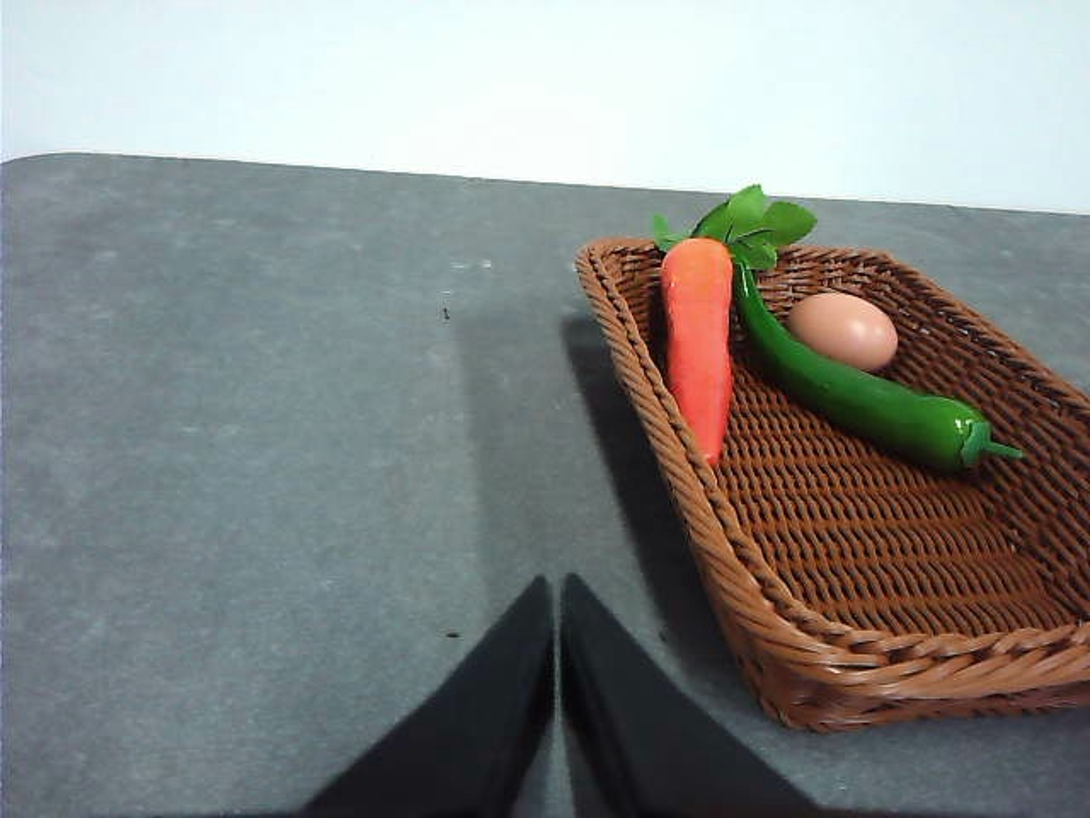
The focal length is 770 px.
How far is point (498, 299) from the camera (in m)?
0.510
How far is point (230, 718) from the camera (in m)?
0.237
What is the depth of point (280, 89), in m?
0.664
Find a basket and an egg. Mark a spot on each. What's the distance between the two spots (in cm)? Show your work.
Basket: at (886, 544), depth ≈ 31.8 cm
Egg: at (842, 329), depth ≈ 41.7 cm
Offset across the image ≈ 10.0 cm
Depth offset = 41.7 - 31.8 = 9.9 cm
Distance = sqrt(offset across the image^2 + depth offset^2) = sqrt(10.0^2 + 9.9^2) = 14.1 cm
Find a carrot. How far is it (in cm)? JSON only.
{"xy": [700, 341], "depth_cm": 35.7}
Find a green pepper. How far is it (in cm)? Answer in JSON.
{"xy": [852, 396], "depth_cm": 37.4}
